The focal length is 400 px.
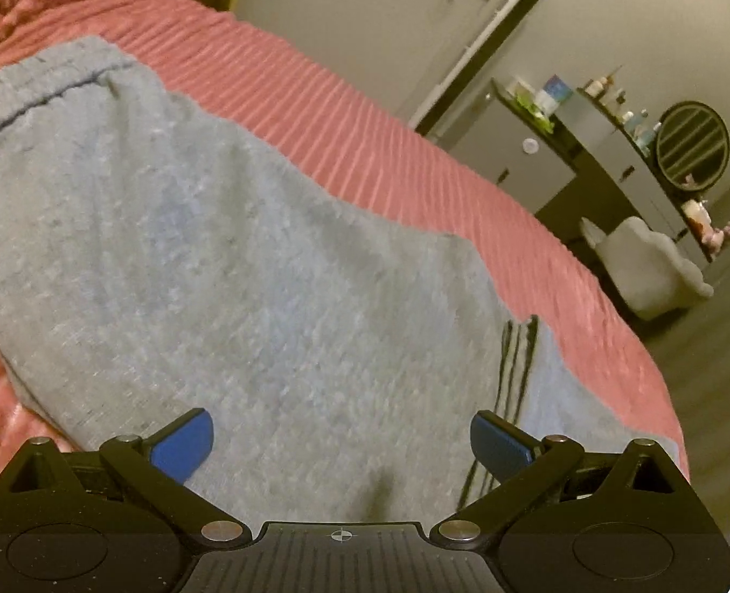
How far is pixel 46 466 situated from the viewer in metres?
0.06

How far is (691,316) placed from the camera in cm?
126.7

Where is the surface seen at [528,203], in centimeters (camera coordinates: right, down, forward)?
(61.2, -35.0, 140.7)

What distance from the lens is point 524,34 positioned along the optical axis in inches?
51.66

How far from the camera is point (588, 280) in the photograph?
544 mm

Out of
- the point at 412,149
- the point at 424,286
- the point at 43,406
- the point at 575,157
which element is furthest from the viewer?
the point at 575,157

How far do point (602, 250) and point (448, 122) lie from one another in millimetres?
759

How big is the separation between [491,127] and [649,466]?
55.45 inches

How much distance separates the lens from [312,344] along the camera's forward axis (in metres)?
0.21

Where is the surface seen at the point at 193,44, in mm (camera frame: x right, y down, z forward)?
(-172, -263, 331)

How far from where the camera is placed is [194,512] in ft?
0.20

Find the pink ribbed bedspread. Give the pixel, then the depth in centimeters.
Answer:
[393,139], 43.2 centimeters

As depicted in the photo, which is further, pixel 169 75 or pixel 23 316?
pixel 169 75

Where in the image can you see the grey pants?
(188, 263)

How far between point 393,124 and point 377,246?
260 millimetres

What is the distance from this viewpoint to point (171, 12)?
0.35 meters

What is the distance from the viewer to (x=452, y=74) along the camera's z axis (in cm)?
132.4

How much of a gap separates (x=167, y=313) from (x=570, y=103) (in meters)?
1.68

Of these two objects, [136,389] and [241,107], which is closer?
[136,389]
